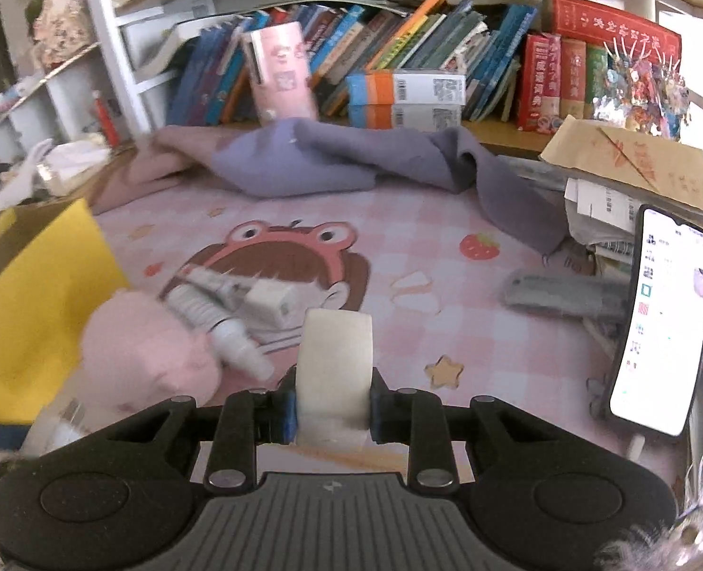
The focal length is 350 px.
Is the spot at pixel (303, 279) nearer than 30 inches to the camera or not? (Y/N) Y
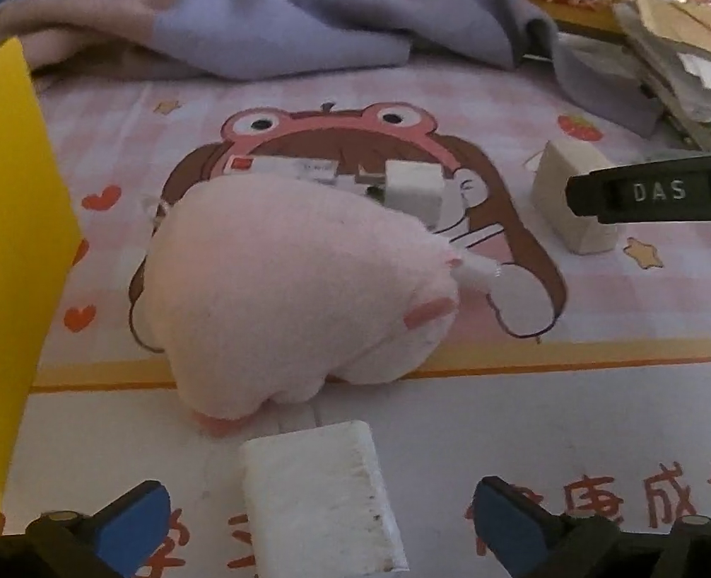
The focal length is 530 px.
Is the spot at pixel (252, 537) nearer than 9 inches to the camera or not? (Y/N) Y
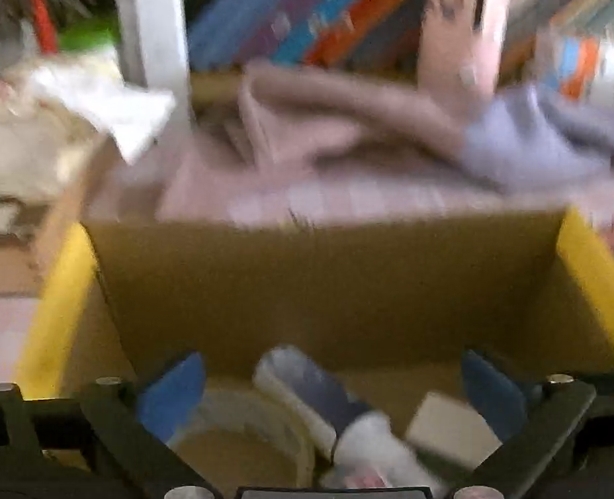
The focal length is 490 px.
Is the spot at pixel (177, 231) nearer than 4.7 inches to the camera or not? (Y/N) N
